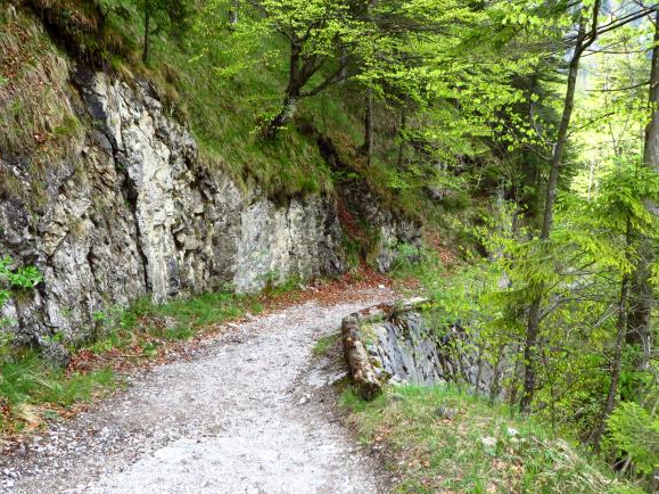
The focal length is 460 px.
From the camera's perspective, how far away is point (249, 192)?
46.1 feet

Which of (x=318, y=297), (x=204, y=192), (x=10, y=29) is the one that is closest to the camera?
(x=10, y=29)

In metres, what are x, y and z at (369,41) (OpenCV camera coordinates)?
(1.24, -6.46, 14.50)

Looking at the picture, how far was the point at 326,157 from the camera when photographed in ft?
64.9

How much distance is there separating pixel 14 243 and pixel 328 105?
55.1ft

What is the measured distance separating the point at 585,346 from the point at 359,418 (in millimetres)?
4205

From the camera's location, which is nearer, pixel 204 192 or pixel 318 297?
pixel 204 192

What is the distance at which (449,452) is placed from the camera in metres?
5.02

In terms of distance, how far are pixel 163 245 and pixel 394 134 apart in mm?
16791

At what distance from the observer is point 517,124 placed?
22.8 ft

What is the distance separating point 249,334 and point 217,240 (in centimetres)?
313

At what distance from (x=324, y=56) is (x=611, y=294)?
1260cm

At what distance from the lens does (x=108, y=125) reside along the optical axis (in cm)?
953

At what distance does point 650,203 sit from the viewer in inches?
251

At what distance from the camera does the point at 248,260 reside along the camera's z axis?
14064mm

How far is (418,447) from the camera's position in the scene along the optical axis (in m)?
5.26

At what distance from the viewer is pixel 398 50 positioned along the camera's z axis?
16.1 metres

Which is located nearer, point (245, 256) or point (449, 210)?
point (245, 256)

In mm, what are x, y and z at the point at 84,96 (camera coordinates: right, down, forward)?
(-4964, -3057, 9148)

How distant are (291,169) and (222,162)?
12.3 feet

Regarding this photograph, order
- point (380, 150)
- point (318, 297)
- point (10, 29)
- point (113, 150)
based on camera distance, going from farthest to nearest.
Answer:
point (380, 150) > point (318, 297) > point (113, 150) > point (10, 29)

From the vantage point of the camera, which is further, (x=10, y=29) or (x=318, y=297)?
(x=318, y=297)

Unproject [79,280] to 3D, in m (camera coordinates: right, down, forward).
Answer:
(-4.49, 0.60, 8.08)
